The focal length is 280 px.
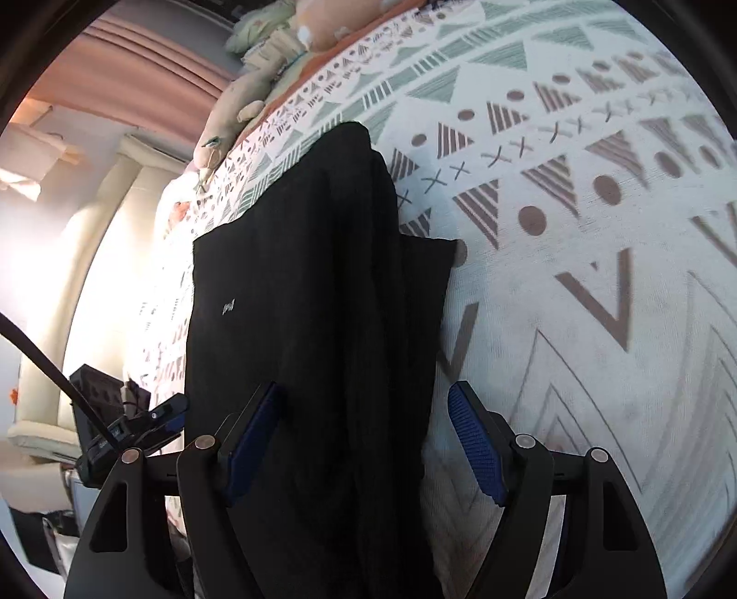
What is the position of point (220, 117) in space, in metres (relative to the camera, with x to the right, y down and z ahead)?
(-0.598, -0.844, 0.899)

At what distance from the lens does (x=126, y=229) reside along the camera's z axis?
3.371 ft

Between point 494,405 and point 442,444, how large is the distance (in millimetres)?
28

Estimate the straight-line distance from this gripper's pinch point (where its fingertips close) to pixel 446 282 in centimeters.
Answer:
6.7

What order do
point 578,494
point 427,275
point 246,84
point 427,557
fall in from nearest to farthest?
point 578,494 < point 427,557 < point 427,275 < point 246,84

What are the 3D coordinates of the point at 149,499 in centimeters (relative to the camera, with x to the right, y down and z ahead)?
(-5.5, 4.8, 4.8)

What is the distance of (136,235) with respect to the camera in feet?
3.51

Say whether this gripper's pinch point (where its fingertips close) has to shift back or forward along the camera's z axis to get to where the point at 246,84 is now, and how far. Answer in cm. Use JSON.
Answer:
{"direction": "forward", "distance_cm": 75.7}

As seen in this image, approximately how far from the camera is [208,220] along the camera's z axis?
579 millimetres

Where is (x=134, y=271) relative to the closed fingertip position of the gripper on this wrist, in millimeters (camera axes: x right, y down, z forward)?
(-1057, -246, 895)

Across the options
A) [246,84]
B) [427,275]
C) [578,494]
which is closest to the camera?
[578,494]

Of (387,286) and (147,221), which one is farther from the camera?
(147,221)

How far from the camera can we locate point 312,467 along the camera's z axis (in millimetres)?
110

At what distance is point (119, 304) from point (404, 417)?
4.424 ft

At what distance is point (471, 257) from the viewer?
0.428 ft

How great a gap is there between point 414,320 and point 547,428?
0.08m

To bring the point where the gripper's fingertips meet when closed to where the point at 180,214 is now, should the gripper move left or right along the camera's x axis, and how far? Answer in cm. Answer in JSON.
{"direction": "left", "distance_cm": 78.5}

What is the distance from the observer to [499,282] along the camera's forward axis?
116 mm

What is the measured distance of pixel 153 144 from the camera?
115.4 cm

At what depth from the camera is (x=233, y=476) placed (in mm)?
63

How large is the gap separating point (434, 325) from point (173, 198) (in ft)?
4.78

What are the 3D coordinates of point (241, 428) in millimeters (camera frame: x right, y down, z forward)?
(-38, 36, 81)

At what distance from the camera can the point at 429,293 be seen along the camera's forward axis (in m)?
0.14

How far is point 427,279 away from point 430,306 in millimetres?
15

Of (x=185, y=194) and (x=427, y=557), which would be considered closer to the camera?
(x=427, y=557)

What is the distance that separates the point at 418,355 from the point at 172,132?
1.83m

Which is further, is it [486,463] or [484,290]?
[484,290]
